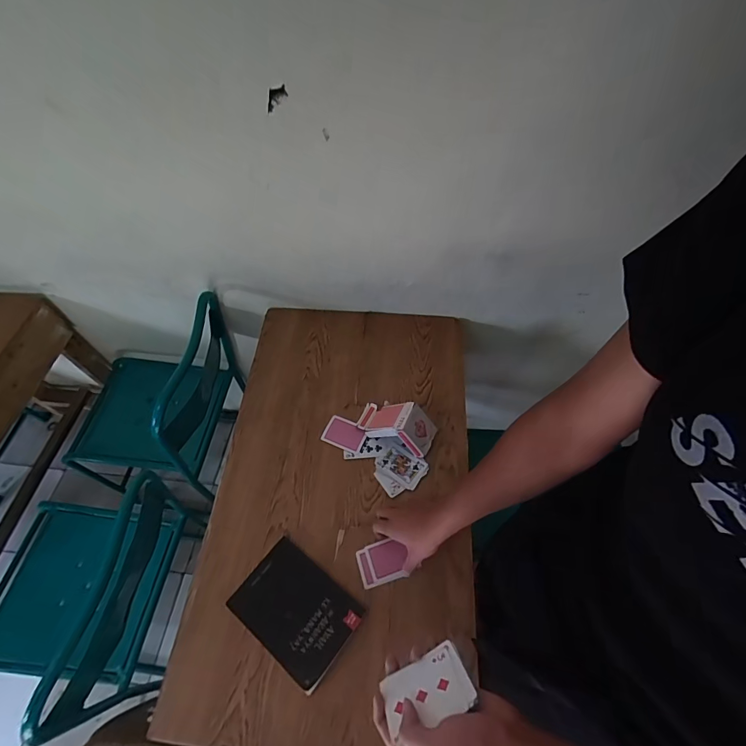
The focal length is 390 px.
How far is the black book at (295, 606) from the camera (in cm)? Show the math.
Edges: (248, 574), (337, 656)
Real span ≈ 19.6 cm
Apparent span = √((337 − 248)² + (656 − 574)²) = 121 px
Depth = focal length × real span ÷ apparent span = 390 × 19.6 ÷ 121 = 63.2 cm
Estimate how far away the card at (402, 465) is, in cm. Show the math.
Edges: (378, 456), (417, 485)
Real span ≈ 9.5 cm
Apparent span = √((417 − 378)² + (485 − 456)²) = 49 px
Depth = focal length × real span ÷ apparent span = 390 × 9.5 ÷ 49 = 75.6 cm
